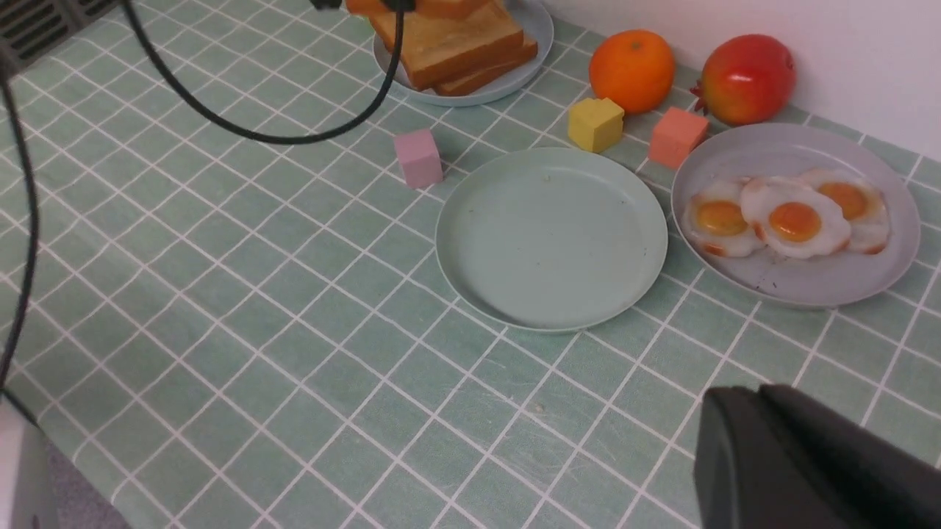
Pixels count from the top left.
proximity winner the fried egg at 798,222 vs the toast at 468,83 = the fried egg
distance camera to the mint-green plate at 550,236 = 555 mm
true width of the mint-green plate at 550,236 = 186 mm
